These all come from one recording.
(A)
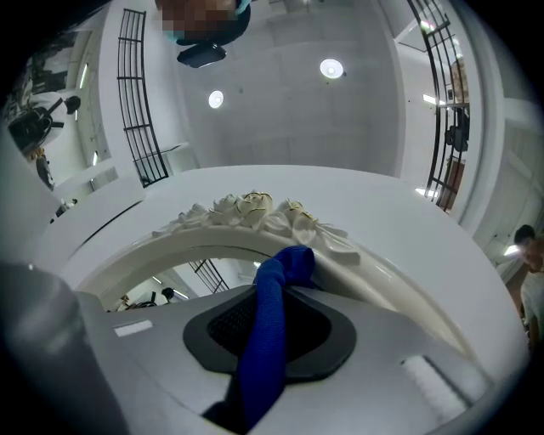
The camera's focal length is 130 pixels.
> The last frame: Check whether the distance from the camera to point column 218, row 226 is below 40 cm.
Yes
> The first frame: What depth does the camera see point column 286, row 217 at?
14.8 cm
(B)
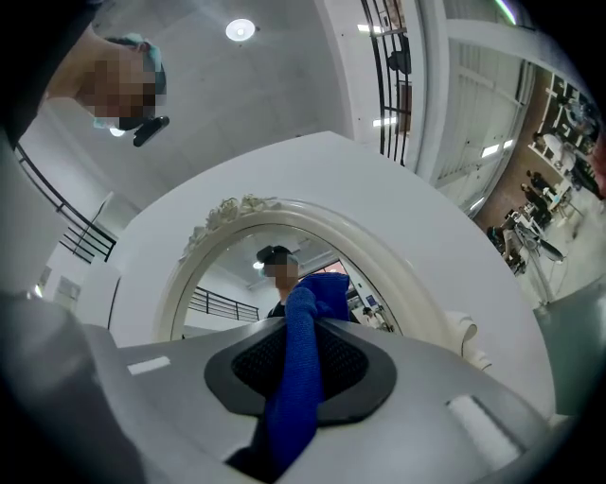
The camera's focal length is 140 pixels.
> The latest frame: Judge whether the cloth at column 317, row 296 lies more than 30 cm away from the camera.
No
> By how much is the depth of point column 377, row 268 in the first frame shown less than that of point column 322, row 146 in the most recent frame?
44.7 cm
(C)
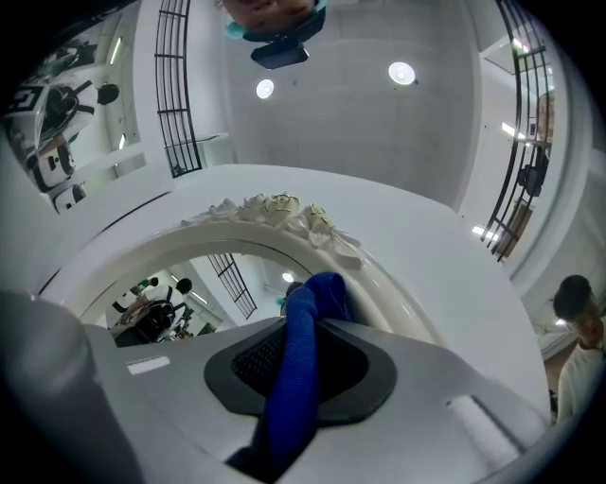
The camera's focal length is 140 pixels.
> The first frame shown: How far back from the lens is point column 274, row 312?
7.8 cm
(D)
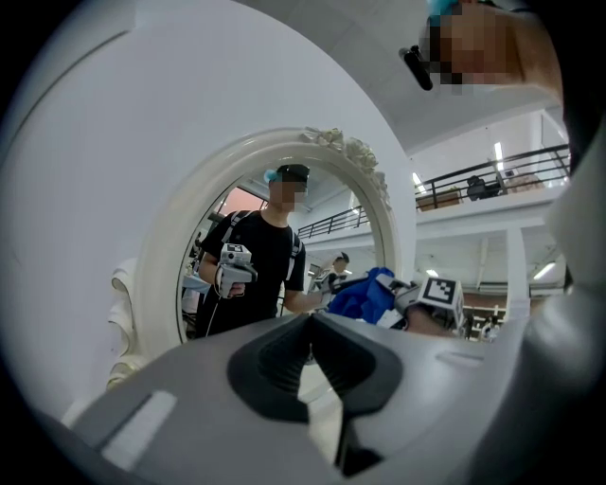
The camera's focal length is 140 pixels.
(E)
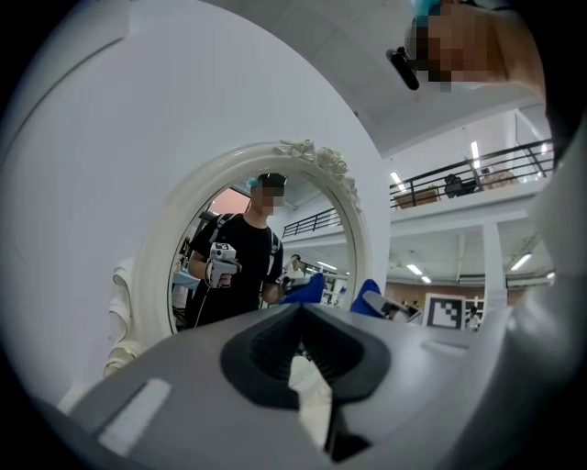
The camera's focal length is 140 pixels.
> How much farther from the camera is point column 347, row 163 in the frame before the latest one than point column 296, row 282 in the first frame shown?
20.2 cm
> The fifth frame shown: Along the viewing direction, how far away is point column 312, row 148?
30.5 cm
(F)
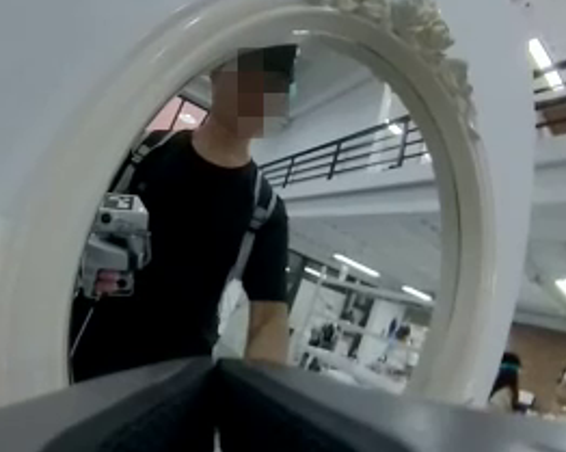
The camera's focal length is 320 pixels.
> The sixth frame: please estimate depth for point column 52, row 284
18.1 cm
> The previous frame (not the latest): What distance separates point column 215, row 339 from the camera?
5.2 cm
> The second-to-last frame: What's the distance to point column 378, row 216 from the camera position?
56.1 cm
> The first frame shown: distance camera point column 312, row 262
10.9 cm
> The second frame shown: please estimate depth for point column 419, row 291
14.0 cm
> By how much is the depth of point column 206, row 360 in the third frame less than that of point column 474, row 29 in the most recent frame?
47.4 cm
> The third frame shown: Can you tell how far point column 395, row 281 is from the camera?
10.6 cm
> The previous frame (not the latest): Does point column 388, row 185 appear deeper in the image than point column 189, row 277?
No
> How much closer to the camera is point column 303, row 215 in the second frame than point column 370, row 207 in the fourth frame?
11.8 cm
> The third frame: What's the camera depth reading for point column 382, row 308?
8.9 cm
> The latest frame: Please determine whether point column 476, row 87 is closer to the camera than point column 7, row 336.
No
